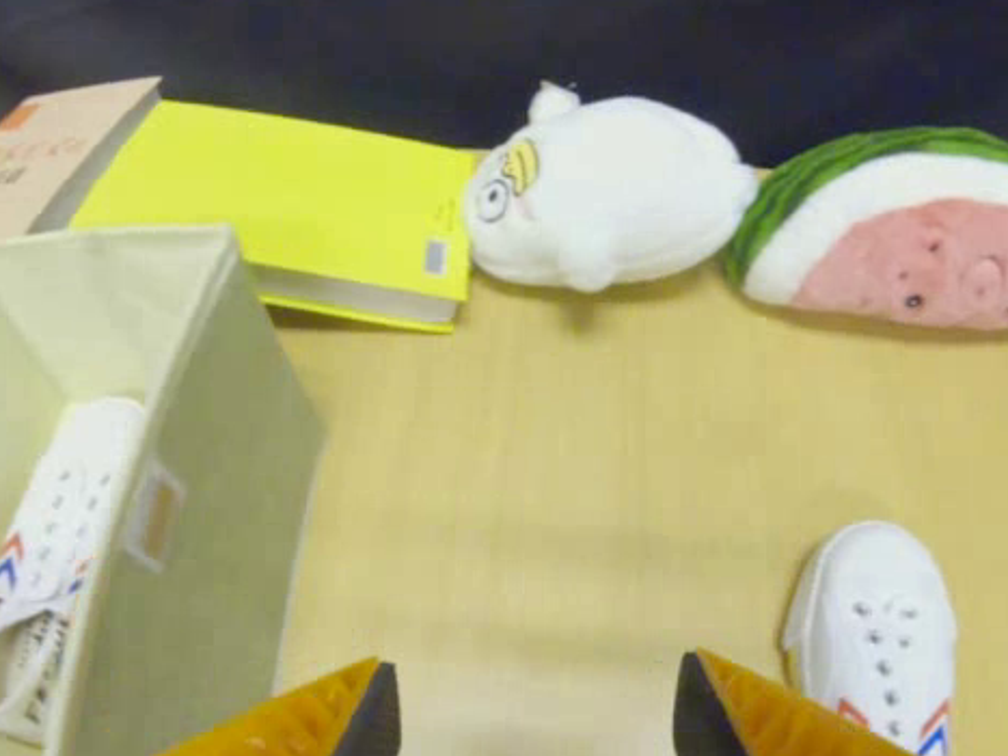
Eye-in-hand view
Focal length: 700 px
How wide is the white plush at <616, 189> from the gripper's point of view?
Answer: around 175 mm
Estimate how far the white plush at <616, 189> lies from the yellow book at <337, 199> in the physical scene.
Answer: around 187 mm
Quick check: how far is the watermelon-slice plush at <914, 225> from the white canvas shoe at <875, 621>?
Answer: around 272 mm
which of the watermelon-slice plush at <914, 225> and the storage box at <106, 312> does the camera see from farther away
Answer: the watermelon-slice plush
